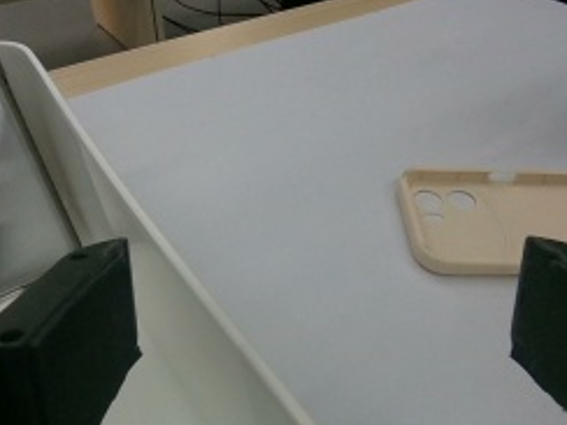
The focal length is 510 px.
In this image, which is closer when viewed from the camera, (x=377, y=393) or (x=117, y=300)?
(x=117, y=300)

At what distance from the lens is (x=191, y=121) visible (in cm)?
37.1

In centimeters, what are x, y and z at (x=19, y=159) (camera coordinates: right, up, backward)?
(-12.8, 2.6, -24.4)

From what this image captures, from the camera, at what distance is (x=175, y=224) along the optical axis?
0.288m

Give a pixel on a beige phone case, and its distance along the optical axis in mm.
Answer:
(561, 221), 299 mm

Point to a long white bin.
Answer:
(177, 300)

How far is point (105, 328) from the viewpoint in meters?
0.084

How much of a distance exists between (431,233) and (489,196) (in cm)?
5.7

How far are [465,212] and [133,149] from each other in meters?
0.218

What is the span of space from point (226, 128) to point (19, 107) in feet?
0.486

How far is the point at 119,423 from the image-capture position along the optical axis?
20.0cm

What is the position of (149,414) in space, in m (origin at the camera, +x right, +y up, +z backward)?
(-0.055, -0.083, -0.203)

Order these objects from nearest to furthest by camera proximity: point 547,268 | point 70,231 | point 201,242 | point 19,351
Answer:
point 19,351, point 547,268, point 70,231, point 201,242

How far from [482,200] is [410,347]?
12.4 cm

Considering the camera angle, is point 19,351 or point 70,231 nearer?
point 19,351

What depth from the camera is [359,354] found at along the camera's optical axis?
22.7cm

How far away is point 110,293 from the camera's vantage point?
0.285ft

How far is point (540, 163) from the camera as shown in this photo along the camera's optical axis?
34.5 centimetres

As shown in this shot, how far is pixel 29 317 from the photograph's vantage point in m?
0.069
